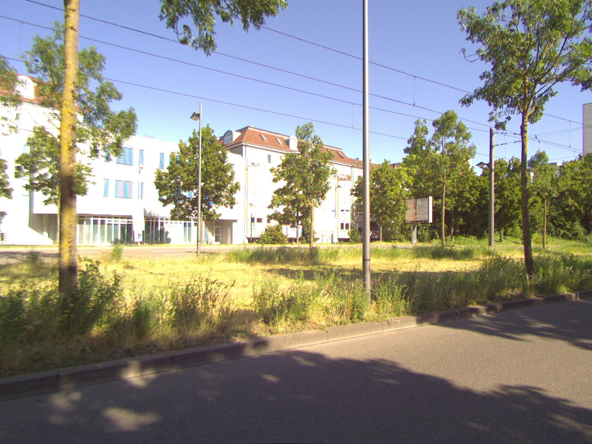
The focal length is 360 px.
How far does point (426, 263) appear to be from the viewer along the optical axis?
13967 mm

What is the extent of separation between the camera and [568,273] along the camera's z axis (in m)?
8.90

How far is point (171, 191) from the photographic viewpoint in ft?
102

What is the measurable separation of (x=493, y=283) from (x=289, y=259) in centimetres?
841

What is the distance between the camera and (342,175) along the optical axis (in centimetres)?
6090

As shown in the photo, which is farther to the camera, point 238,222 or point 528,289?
point 238,222

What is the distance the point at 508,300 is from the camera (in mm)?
7136

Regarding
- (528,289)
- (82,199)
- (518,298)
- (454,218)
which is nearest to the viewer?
(518,298)

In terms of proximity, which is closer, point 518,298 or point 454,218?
point 518,298

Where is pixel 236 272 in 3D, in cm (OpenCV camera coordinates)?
(-169, 140, 1035)

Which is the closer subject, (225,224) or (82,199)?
(82,199)

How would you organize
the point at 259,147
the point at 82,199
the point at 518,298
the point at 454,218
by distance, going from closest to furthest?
the point at 518,298 < the point at 82,199 < the point at 454,218 < the point at 259,147

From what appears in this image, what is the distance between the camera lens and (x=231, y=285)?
7.71 meters

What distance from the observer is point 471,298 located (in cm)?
681

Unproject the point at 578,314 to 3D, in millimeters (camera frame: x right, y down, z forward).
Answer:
(5044, 1588, 6611)

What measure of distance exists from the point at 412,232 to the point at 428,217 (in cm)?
292

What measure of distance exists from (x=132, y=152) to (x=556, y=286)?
37.9 m

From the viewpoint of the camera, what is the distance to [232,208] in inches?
1783

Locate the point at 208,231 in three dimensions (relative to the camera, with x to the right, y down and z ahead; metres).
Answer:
(-11.10, 1.08, 45.66)

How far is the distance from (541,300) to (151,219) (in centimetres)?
3755

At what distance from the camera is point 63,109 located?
4278mm

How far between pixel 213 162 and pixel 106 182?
13.2 metres

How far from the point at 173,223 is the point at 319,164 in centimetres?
2744
